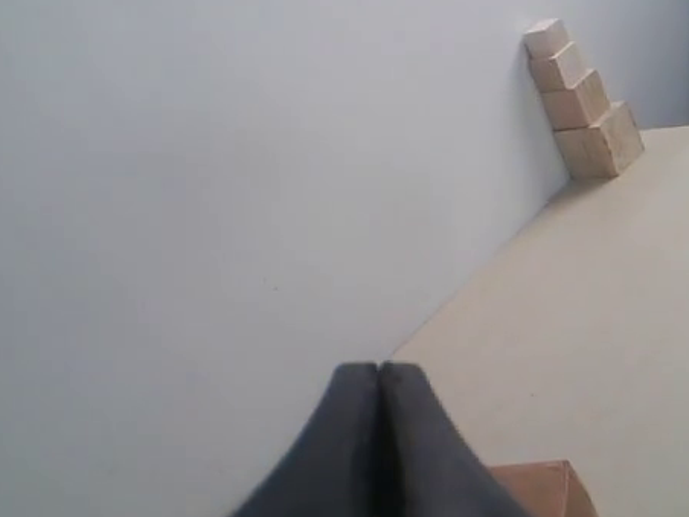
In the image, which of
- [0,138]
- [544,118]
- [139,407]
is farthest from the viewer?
[544,118]

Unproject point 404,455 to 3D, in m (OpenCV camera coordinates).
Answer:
(0.007, 0.023, 0.089)

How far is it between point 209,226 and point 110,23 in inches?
8.22

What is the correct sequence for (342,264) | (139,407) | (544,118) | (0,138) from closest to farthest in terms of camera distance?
(0,138) → (139,407) → (342,264) → (544,118)

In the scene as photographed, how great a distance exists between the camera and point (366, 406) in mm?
100

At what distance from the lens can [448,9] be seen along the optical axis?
2.993ft

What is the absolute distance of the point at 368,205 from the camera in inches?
34.47

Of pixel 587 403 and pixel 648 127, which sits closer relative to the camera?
pixel 587 403

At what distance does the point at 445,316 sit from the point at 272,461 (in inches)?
10.61

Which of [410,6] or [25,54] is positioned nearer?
[25,54]

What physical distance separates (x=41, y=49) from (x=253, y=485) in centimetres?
48.7

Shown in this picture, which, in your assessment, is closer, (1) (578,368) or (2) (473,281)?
(1) (578,368)

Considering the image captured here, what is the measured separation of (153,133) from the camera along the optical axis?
70.6 centimetres

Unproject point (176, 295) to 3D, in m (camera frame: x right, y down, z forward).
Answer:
(-0.163, 0.035, 0.743)

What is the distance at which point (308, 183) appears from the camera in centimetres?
82.0

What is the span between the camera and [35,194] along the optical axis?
0.651m

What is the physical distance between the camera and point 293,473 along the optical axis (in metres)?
0.084

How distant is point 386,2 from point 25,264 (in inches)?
18.89

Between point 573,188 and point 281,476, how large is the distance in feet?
3.429

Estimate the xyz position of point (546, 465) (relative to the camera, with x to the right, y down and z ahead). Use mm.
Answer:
(132, 135, 497)

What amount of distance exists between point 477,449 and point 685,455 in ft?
0.609

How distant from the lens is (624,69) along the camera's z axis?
1146 millimetres

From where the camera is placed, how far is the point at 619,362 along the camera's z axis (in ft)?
2.331
